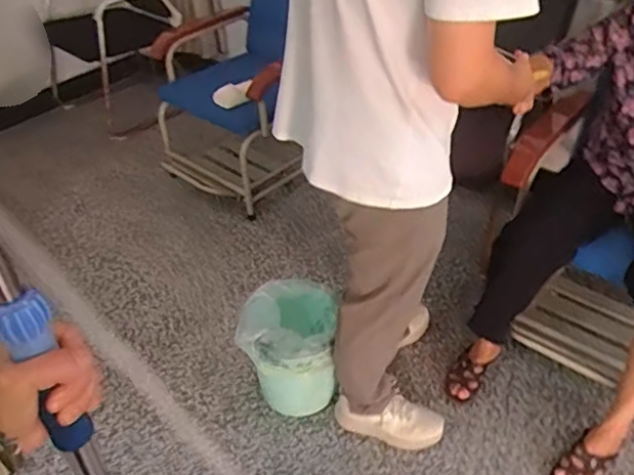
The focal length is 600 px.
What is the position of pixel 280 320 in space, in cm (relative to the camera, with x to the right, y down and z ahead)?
(-9.3, 21.0, 151.6)

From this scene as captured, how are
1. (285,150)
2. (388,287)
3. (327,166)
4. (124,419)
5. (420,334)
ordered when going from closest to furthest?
(327,166) < (388,287) < (124,419) < (420,334) < (285,150)

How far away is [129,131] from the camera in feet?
8.888

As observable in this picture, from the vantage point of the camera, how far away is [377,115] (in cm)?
92.3

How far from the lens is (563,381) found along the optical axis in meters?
1.611

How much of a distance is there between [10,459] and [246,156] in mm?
1738

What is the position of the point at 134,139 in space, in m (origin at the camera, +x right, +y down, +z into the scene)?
(-0.827, -0.444, 2.736)

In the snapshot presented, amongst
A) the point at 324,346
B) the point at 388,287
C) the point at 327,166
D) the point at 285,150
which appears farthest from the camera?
the point at 285,150

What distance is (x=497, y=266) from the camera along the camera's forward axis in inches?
60.28

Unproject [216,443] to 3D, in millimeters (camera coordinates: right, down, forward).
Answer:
(-255, 523, 1529)

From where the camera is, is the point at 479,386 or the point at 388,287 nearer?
the point at 388,287

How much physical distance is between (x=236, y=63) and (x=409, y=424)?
1532 mm

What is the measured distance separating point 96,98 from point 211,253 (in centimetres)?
102.1

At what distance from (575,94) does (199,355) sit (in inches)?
52.18

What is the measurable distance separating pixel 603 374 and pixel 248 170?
129.6 cm

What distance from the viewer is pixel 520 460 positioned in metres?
1.465

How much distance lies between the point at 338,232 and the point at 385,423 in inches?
30.69

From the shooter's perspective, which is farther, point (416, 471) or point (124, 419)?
point (124, 419)

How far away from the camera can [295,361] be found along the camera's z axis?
1.400 meters

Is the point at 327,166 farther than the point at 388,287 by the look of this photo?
No

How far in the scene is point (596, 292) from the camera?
1794mm

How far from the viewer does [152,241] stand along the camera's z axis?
2.150m

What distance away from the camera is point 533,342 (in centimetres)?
165.4
